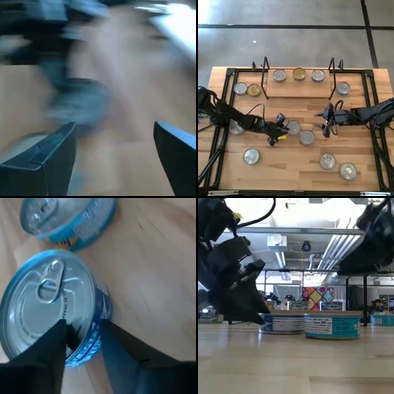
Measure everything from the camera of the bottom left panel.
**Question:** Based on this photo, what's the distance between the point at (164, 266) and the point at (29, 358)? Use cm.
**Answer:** Roughly 9.5 cm in a straight line.

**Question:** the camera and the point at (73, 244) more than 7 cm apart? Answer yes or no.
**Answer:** yes

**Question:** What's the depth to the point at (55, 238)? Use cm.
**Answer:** Somewhere near 14.0 cm.

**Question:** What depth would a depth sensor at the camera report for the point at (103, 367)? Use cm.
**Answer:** The camera is 11.3 cm from the point at (103, 367).

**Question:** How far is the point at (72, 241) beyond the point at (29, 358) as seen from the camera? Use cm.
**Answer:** Roughly 8.6 cm farther from the camera.

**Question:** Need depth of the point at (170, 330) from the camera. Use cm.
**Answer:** I'd say 10.4 cm.

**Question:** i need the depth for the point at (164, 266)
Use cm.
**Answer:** Roughly 11.5 cm.

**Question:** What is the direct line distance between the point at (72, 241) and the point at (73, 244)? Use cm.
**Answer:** Best guess: 0.3 cm.

